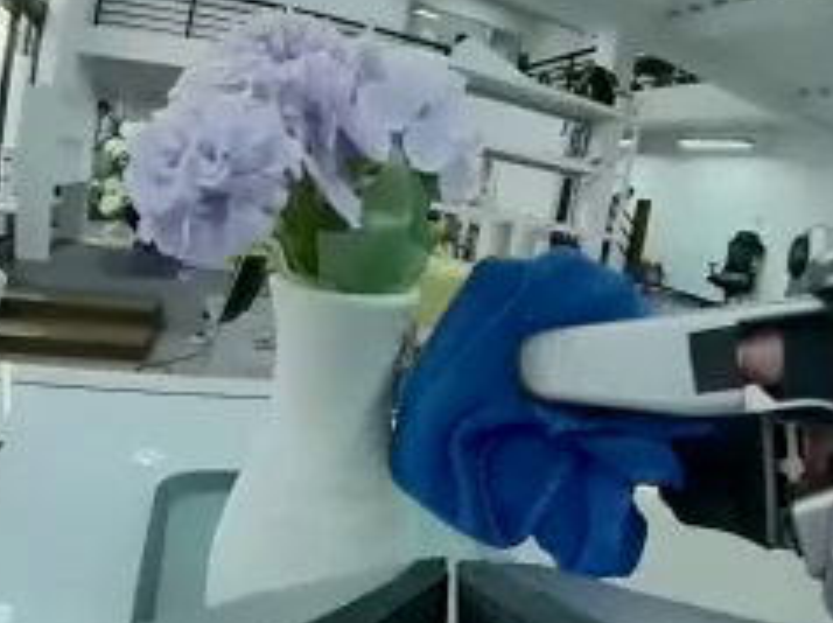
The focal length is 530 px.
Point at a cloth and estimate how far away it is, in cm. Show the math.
Location: (519, 404)
Edges: (426, 344), (681, 475)
Size in the image = sqrt((681 - 426)^2 + (475 - 344)^2) = 287 px
Actual size: about 10.5 cm
Distance = focal length * actual size / size in the image = 530 * 10.5 / 287 = 19.4 cm
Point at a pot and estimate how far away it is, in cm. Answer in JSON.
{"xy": [316, 435], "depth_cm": 20.2}
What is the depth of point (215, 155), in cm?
11.3
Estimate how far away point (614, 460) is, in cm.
17.4
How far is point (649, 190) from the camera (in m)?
5.433
